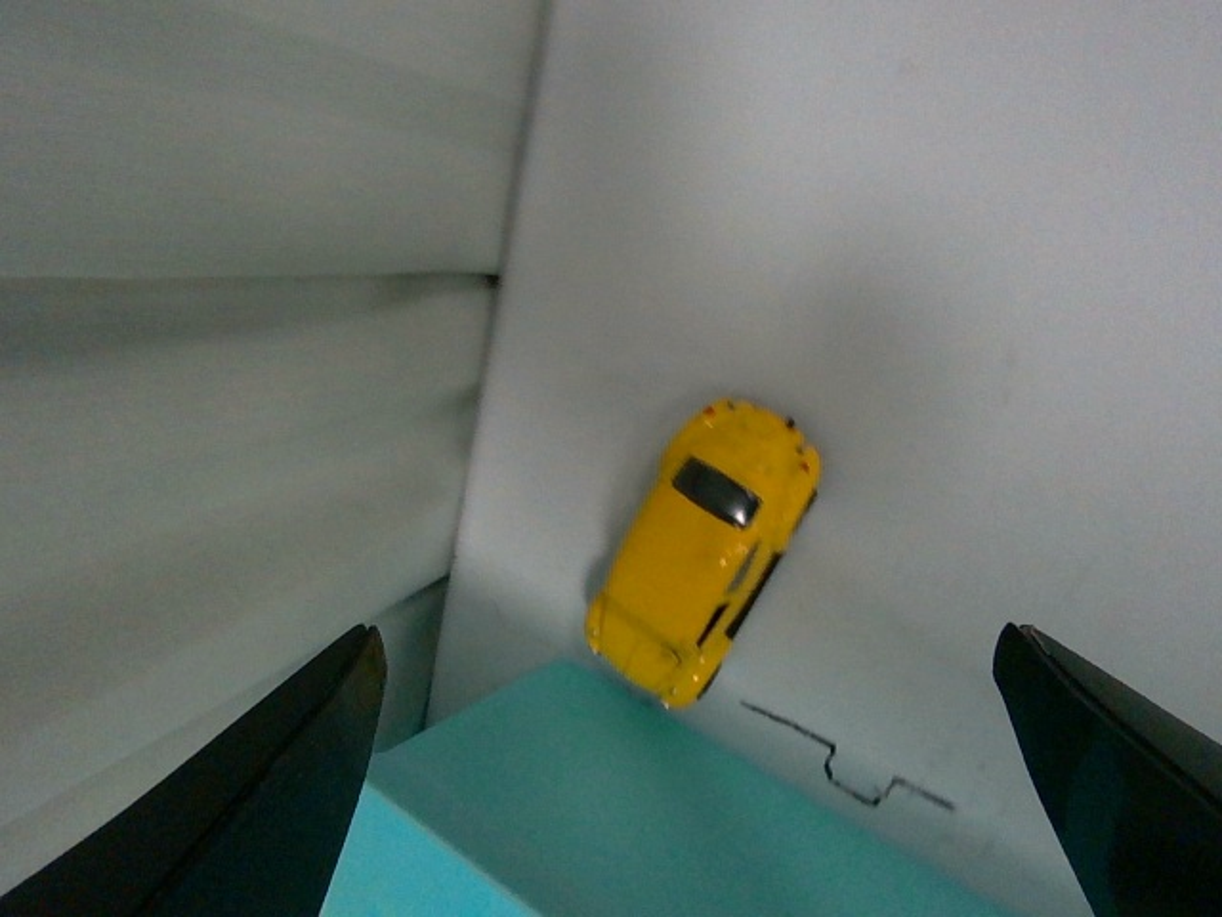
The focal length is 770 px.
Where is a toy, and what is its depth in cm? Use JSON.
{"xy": [707, 551], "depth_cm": 21.4}
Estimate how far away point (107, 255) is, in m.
0.14
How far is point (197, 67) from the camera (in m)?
0.14
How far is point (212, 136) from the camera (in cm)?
15.4
